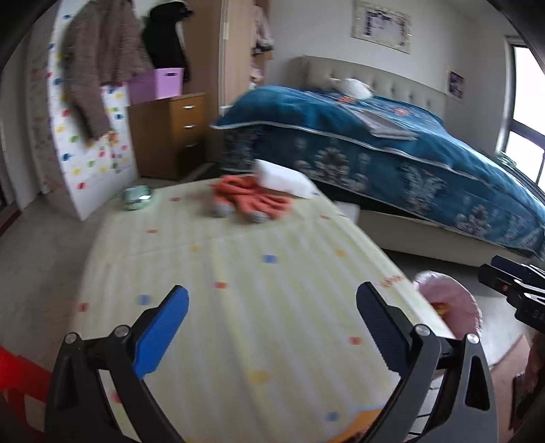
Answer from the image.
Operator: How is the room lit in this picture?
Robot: Bright daylight comes in through the window on the right, leaving the room fairly well lit.
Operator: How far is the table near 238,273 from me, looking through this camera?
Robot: Approximately 24.3cm.
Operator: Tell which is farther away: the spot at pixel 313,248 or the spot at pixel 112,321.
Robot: The spot at pixel 313,248.
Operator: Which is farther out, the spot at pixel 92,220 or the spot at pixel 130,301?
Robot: The spot at pixel 92,220.
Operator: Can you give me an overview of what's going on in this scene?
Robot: This is a bedroom seen from behind a black gripper whose two jaws reach toward a pale, patterned tabletop. An orange-red cloth and a white item lie at the far end of the table. Behind it are a bed with a blue patterned cover, a wooden drawer unit and some hanging clothes.
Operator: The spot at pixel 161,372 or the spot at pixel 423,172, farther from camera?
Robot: The spot at pixel 423,172.
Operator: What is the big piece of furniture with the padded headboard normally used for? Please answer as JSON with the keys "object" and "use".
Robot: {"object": "bed", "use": "sleeping and resting"}
